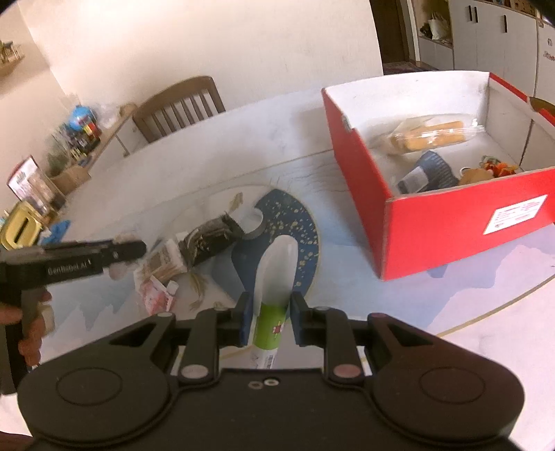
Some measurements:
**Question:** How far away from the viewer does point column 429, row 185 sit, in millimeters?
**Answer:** That's 207 mm.

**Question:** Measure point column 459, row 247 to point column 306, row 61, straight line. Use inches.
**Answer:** My estimate is 46.5 in.

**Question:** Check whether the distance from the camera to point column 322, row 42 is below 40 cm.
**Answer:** No.

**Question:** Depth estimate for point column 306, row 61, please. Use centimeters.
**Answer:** It's 101.3 cm away.

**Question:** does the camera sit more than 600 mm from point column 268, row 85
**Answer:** Yes.

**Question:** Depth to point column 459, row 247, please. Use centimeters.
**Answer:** About 18.1 cm from the camera.

